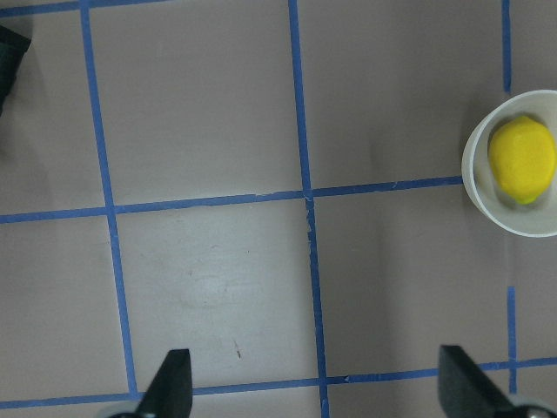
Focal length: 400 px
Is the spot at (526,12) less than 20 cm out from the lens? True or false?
false
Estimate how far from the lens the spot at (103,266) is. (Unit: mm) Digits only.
492
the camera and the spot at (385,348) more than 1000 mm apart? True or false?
false
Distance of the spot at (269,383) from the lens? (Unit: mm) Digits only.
510
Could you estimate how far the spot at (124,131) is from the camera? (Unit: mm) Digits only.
474
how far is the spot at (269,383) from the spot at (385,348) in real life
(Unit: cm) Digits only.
15.3
